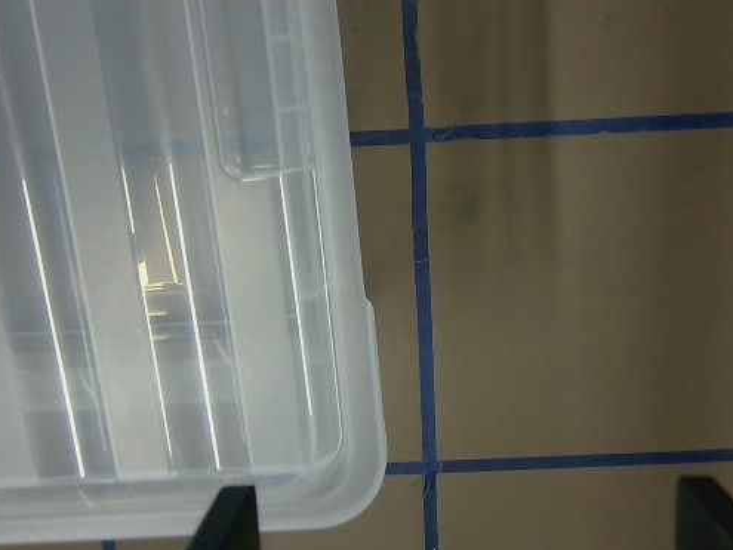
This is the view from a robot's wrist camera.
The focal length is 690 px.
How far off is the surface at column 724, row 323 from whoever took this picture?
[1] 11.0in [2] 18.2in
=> 2
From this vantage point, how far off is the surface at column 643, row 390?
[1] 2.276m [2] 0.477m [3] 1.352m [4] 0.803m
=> 2
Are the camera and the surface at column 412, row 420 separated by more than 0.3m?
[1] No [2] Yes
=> 2
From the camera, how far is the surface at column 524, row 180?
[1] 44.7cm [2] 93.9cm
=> 1
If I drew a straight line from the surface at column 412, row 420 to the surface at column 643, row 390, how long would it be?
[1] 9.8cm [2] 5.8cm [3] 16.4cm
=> 3
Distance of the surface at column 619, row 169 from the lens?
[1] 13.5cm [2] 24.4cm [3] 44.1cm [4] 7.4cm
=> 3
